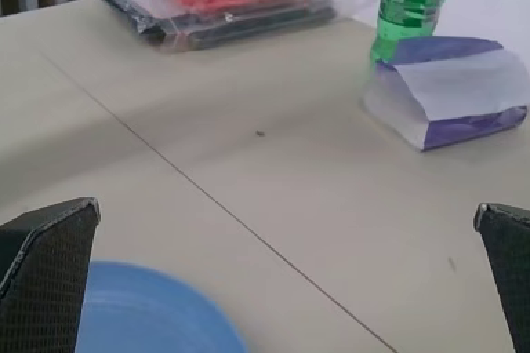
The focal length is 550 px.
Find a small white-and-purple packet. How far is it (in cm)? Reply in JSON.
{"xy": [450, 90], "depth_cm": 51.4}
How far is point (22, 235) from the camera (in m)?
0.074
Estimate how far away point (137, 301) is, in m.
0.346
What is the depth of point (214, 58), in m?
0.670
